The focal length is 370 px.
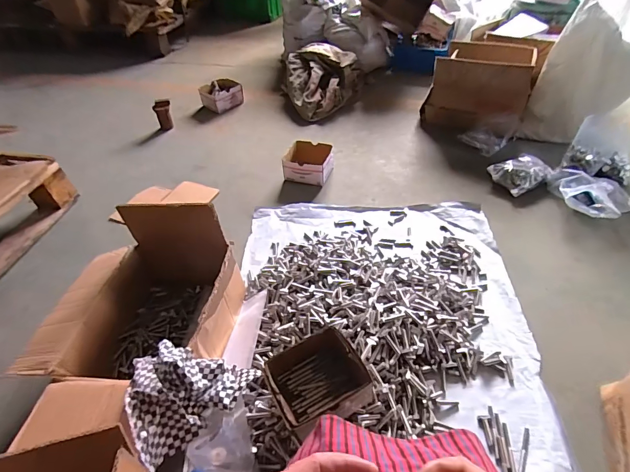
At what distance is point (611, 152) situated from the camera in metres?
1.236

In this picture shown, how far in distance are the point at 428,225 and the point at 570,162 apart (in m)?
0.549

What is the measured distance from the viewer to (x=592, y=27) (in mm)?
1171

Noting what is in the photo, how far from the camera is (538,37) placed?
145.0 cm

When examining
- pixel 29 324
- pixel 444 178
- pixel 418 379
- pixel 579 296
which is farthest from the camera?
pixel 444 178

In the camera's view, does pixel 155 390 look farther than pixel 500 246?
No

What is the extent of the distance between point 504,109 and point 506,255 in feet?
2.092

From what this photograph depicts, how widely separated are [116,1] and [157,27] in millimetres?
253

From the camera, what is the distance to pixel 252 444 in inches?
26.62

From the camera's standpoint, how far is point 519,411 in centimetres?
74.2

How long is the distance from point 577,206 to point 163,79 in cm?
201.5

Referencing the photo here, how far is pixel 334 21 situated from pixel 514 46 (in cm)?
89.2

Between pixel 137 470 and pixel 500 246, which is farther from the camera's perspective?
pixel 500 246

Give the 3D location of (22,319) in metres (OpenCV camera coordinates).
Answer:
(-0.804, 0.229, 1.028)

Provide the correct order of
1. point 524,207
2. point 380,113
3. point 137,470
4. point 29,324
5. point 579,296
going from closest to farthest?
point 137,470
point 579,296
point 29,324
point 524,207
point 380,113

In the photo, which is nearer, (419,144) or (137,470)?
(137,470)

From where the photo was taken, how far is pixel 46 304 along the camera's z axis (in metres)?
1.064

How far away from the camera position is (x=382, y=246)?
108.2cm

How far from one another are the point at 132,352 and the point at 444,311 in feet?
2.353

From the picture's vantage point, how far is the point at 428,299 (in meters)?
0.887

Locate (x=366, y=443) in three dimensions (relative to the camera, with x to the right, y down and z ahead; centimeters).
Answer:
(5.4, 21.8, 39.3)

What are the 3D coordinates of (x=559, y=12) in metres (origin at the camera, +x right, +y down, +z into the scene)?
(1.033, -0.947, 1.581)

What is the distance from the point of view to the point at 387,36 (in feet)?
6.514
